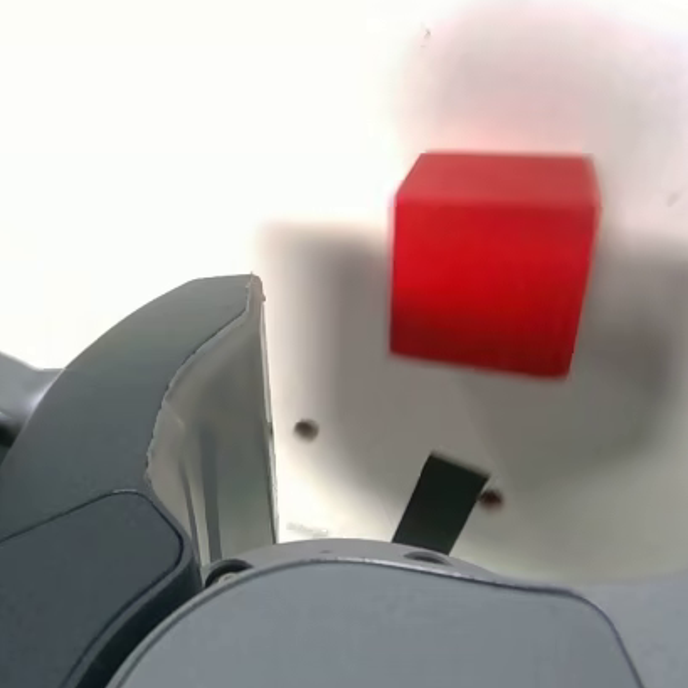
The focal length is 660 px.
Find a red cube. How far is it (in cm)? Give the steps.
Location: (493, 261)
Edges: (391, 256), (589, 268)
Apparent size = sqrt((589 - 391)**2 + (268 - 256)**2) = 198 px
Physical size ~ 3.9 cm
Distance = focal length * physical size / apparent size = 660 * 3.9 / 198 = 13.0 cm
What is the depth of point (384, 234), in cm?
18.5
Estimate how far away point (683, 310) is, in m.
0.166
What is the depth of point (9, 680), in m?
0.060
